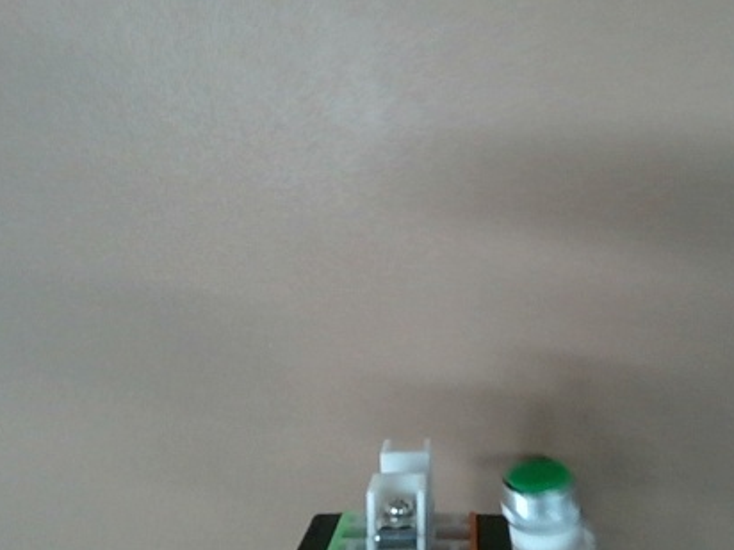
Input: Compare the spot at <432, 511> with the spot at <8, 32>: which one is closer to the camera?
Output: The spot at <432, 511> is closest.
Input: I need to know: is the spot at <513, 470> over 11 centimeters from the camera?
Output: yes
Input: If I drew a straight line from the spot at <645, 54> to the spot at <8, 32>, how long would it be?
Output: I'd say 23.4 centimeters.
